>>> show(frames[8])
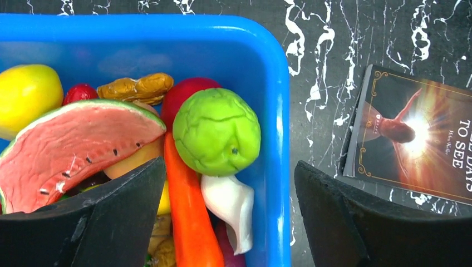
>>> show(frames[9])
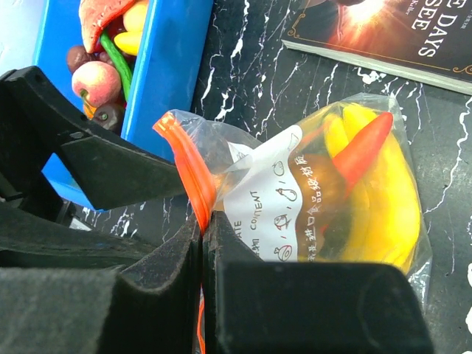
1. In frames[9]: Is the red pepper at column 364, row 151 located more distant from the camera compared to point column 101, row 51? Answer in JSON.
{"result": false}
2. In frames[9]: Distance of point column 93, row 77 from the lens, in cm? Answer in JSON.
{"result_cm": 46}
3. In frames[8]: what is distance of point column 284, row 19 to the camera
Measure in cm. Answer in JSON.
{"result_cm": 30}
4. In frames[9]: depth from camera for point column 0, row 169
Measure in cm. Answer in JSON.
{"result_cm": 16}
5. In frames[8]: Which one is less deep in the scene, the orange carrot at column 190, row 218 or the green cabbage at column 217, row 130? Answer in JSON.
{"result": "green cabbage"}
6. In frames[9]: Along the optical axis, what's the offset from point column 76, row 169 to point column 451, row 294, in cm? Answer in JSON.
{"result_cm": 9}
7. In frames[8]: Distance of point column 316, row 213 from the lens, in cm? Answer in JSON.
{"result_cm": 11}
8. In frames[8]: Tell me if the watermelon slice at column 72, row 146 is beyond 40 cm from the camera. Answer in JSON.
{"result": false}
